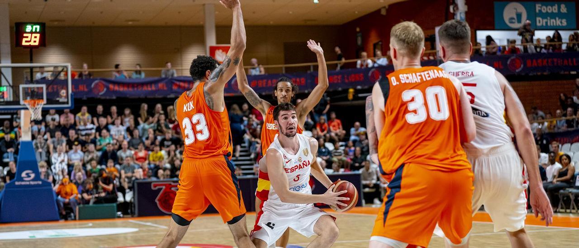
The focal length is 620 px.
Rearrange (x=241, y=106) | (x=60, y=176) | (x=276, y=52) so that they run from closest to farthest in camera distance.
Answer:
(x=60, y=176)
(x=241, y=106)
(x=276, y=52)

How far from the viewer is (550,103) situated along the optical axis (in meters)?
24.7

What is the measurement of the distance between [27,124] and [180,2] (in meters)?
12.1

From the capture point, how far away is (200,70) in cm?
540

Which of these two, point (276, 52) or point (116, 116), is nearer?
point (116, 116)

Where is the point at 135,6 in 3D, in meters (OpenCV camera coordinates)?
(-6.43, -4.89, 25.89)

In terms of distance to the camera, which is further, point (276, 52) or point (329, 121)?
point (276, 52)

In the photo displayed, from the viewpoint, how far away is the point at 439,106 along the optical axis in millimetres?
3336

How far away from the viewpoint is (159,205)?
15.2 meters

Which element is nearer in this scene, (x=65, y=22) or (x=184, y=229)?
(x=184, y=229)

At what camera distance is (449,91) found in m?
3.38

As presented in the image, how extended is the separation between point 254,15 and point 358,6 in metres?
4.78

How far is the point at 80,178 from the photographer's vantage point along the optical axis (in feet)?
51.4

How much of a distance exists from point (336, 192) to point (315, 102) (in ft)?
6.52

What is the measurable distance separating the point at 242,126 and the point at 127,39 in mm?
11790

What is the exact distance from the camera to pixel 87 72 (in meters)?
24.3

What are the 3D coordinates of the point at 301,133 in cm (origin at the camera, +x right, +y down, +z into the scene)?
(12, 10, 624)

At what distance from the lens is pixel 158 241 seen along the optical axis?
886 cm

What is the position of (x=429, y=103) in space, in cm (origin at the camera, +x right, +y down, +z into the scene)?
(75, -11, 334)

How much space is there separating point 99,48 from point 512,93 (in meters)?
28.2

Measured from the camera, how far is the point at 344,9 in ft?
93.7

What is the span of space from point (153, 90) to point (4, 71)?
5408 mm

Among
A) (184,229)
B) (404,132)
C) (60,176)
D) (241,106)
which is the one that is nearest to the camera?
(404,132)
